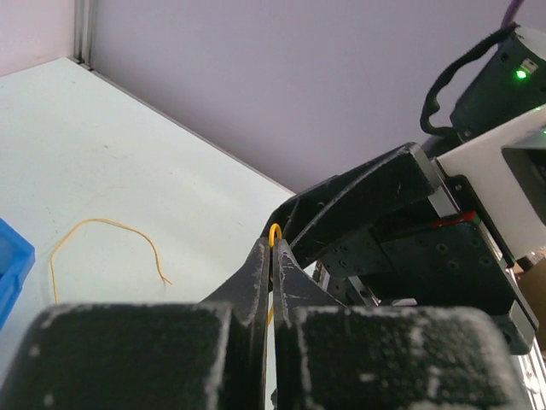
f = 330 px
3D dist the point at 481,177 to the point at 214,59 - 69.5 cm.
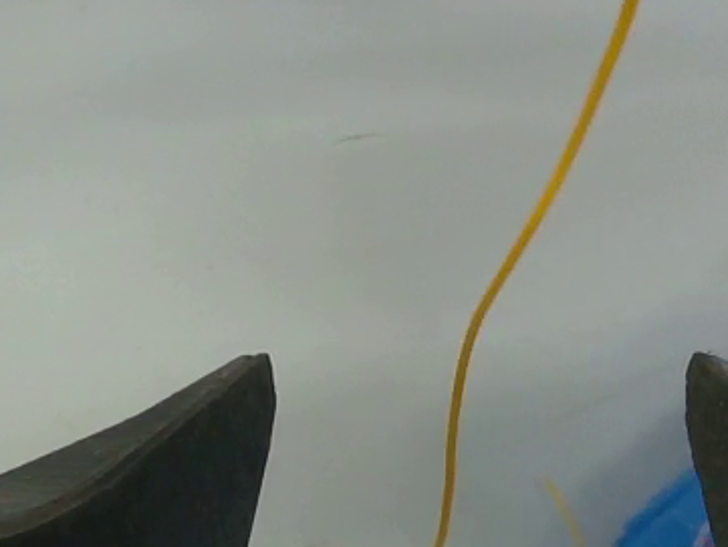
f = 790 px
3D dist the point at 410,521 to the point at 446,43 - 32.2 cm.
